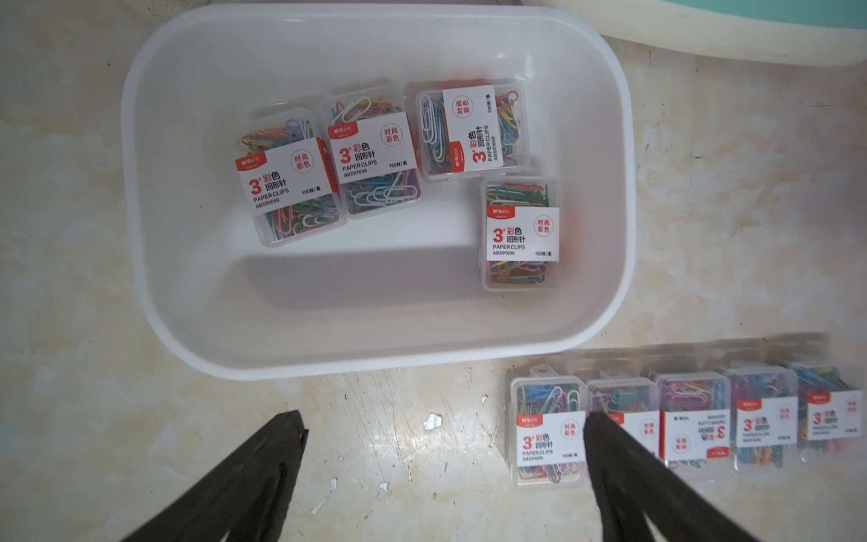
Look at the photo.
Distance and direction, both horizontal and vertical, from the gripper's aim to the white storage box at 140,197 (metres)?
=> 0.134 m left and 0.050 m up.
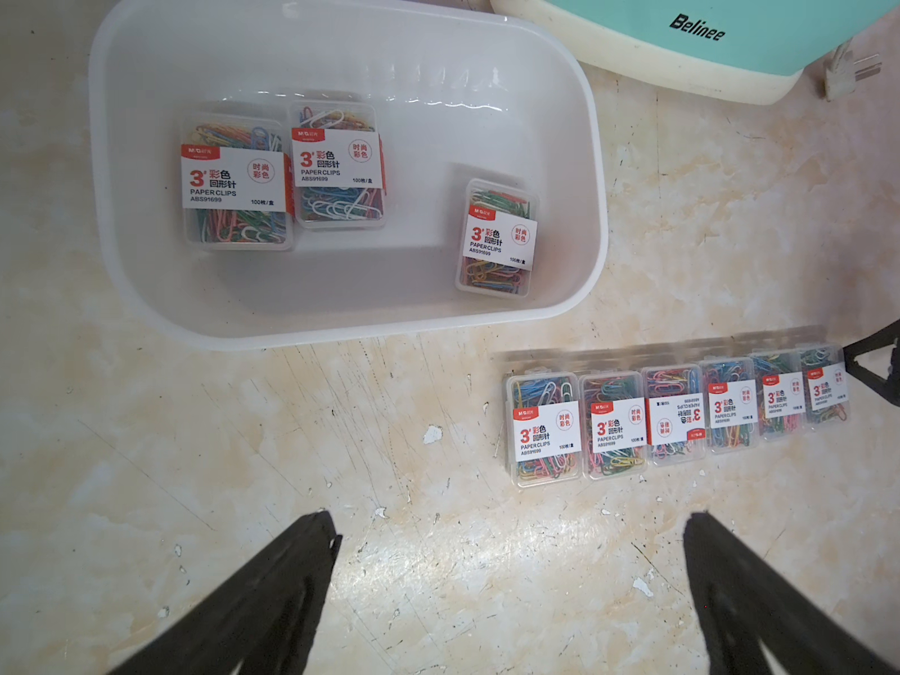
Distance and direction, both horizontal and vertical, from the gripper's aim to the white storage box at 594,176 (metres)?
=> 0.057 m right and 0.060 m up.
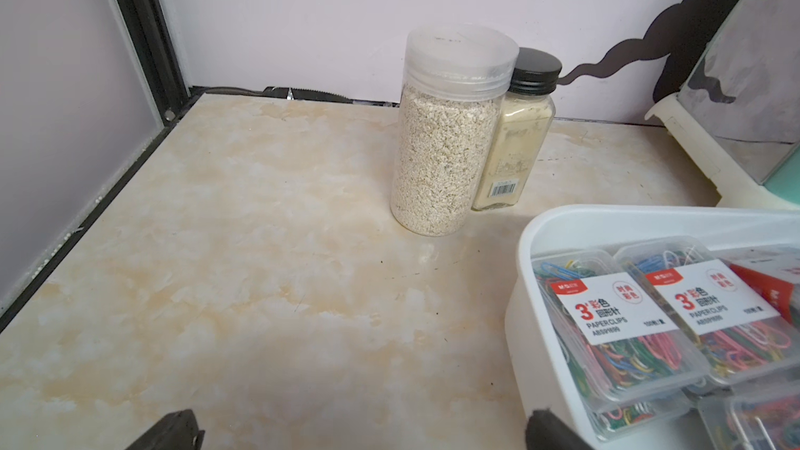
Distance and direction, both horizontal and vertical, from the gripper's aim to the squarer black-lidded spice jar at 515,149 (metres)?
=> 0.114 m right and 0.026 m up.
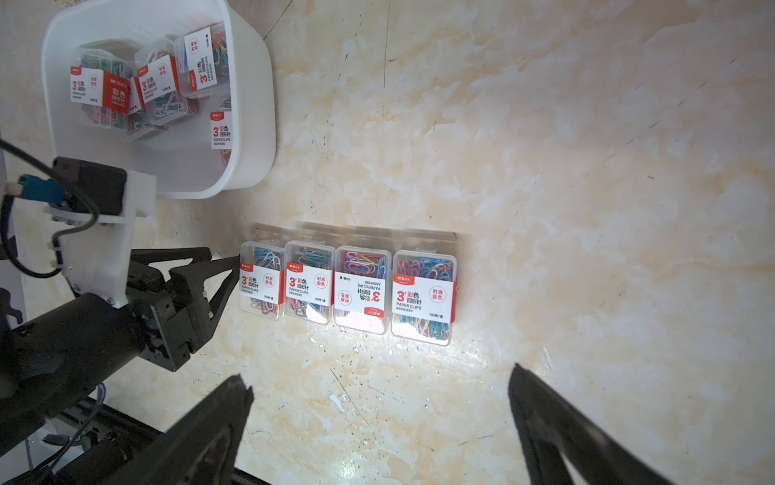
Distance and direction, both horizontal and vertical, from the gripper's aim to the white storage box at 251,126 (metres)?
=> 0.108 m left and 0.062 m up.
